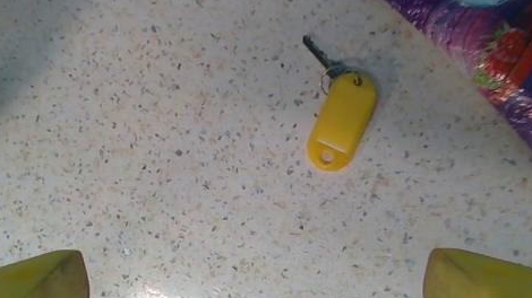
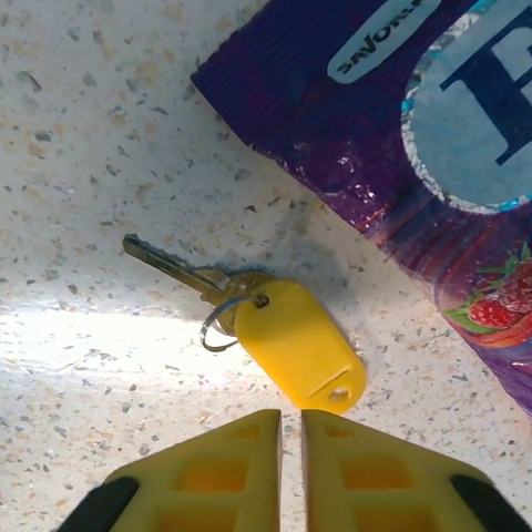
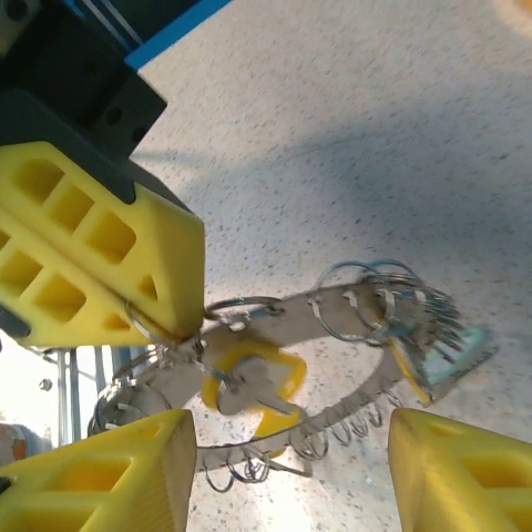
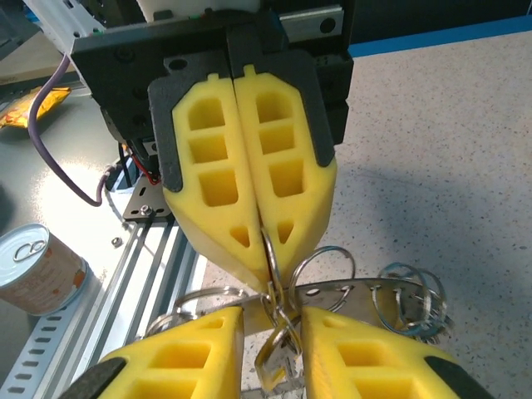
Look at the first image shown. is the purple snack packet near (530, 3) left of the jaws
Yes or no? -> No
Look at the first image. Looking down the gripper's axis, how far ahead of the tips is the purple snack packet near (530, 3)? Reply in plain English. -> About 10.2 cm.
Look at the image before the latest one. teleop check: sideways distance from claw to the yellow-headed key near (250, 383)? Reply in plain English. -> Looks like 1.1 cm to the left.
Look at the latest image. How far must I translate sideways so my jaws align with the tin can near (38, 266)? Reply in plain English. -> For the tin can near (38, 266): 21.8 cm to the left.
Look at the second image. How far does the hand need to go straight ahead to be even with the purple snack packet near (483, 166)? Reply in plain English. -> 1.3 cm forward.
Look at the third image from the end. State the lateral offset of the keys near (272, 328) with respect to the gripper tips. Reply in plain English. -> 0.5 cm to the left to line up with the keys near (272, 328).
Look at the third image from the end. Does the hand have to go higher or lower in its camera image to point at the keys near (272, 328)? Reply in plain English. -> Go up.
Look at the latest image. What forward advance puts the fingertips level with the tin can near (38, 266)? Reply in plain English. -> I'd say 17.5 cm.
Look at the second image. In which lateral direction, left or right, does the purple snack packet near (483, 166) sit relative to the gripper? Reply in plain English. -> For the purple snack packet near (483, 166), it's right.
